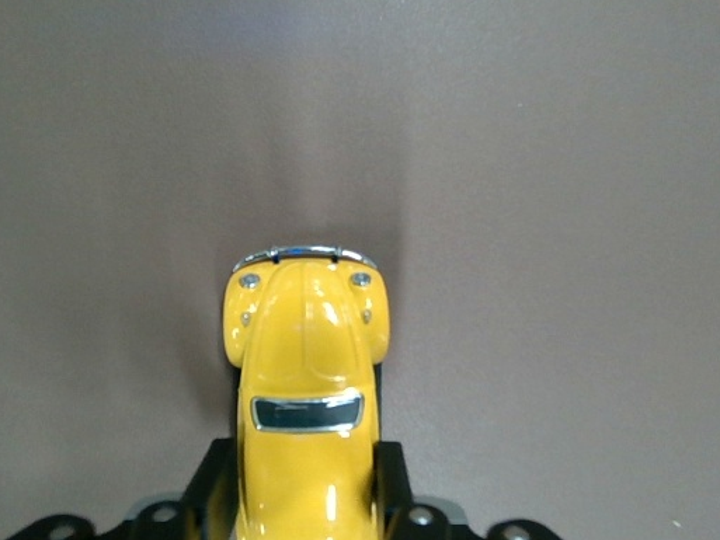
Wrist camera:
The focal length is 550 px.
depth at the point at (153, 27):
14.5cm
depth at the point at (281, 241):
15.9cm
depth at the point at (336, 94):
15.5cm
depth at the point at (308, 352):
13.7cm
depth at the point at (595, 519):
18.8cm
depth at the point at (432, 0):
15.4cm
